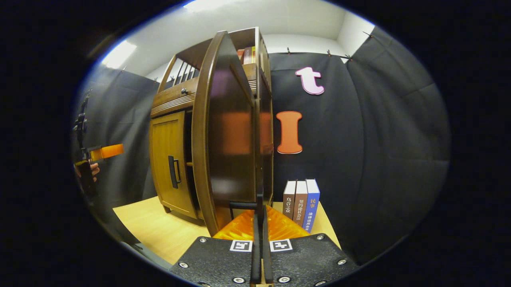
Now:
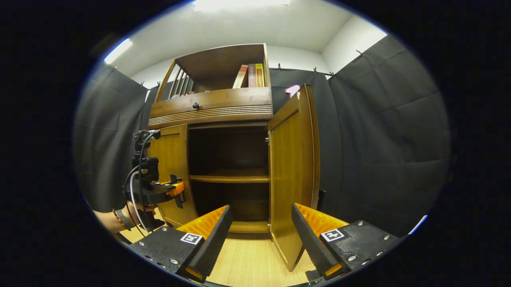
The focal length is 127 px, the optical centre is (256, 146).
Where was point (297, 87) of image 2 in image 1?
[308, 69]
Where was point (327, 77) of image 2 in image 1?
[344, 60]
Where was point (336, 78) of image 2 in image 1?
[353, 60]
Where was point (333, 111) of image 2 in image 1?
[352, 94]
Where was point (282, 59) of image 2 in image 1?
[295, 45]
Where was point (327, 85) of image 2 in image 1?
[343, 68]
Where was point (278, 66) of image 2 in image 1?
[287, 50]
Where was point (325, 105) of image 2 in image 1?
[343, 87]
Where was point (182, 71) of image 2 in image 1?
[185, 63]
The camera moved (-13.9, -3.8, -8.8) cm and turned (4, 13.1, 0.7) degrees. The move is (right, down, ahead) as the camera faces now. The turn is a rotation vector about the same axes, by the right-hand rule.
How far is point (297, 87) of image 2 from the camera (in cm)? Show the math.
Same point in image 1: (308, 69)
Lens distortion: too large to triangulate
Depth by eye ≈ 95.5 cm
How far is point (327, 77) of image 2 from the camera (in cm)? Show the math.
Same point in image 1: (344, 60)
Lens distortion: too large to triangulate
Depth by eye ≈ 101.8 cm
